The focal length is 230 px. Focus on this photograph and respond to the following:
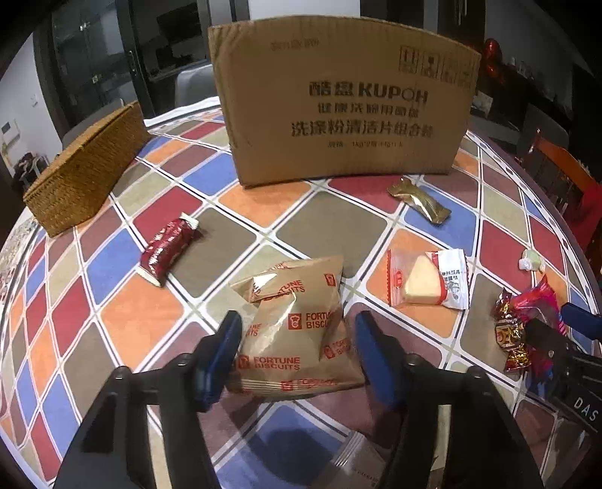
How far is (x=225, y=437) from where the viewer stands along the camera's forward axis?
0.09 m

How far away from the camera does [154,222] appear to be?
0.20 meters

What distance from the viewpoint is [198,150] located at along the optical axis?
281 millimetres

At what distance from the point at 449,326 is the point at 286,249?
0.13m

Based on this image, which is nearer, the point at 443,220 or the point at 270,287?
the point at 270,287

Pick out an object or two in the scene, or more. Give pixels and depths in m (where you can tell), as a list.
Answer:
- cardboard box (342,101): 0.148 m
- checked counter (241,203): 0.200 m
- woven basket (86,169)

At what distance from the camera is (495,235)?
6.40 inches

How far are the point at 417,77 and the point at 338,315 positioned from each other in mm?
189

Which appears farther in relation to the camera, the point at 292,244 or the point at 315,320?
the point at 292,244

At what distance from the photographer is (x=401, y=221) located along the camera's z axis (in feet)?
0.58

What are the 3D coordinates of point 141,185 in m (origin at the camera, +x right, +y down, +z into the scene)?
(-0.209, -0.094, 0.247)

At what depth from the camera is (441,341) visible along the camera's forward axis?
118mm

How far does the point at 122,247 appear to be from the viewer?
0.18m

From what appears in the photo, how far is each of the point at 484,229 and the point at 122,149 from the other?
1.669ft

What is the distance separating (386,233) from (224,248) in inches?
4.93

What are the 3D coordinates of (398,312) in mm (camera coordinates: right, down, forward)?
(63, 35, 133)

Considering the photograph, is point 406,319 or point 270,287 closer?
point 270,287

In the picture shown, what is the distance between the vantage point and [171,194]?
223 mm
